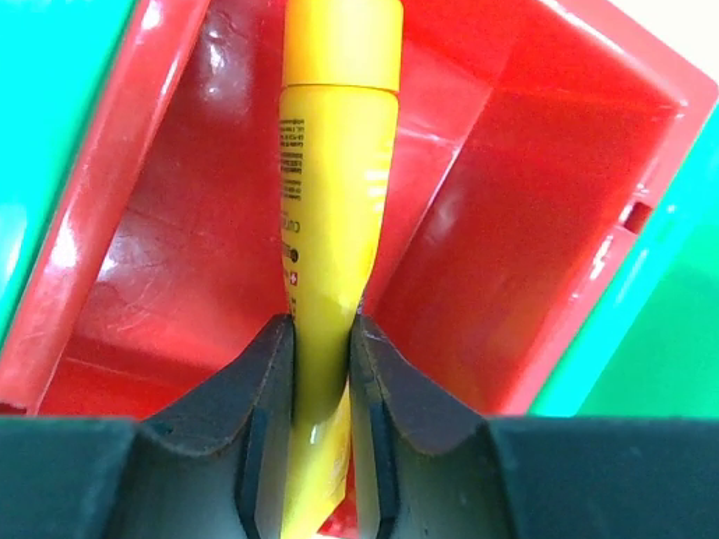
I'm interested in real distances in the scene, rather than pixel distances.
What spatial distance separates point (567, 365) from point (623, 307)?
0.062ft

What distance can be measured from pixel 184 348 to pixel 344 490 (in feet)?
0.24

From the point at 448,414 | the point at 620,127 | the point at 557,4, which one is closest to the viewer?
the point at 448,414

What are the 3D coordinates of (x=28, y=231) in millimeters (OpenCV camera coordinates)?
(-55, -6, 88)

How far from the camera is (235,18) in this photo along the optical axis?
0.15 metres

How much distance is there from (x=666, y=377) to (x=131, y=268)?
21.3 centimetres

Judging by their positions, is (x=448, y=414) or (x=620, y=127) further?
(x=620, y=127)

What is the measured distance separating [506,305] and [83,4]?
11.6 cm

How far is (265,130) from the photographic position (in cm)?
16.9

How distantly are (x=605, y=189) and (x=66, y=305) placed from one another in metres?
0.12

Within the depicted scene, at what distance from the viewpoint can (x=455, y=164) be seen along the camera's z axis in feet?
0.62

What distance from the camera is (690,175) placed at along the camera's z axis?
5.00 inches

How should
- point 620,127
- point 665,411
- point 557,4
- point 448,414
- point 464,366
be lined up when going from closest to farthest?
point 448,414, point 557,4, point 620,127, point 464,366, point 665,411

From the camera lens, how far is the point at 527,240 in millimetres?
148

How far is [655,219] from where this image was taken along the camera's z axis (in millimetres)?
127

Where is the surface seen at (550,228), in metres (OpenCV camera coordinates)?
(0.048, -0.011, 0.142)

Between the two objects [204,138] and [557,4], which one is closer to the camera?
[557,4]

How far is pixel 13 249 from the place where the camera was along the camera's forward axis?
3.45 inches

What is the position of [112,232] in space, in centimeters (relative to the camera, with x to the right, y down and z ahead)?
(-4.4, -0.7, 9.5)

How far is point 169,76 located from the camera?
0.286 feet

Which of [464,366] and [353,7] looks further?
[464,366]

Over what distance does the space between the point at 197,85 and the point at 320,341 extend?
0.275 feet

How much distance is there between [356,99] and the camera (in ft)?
0.38
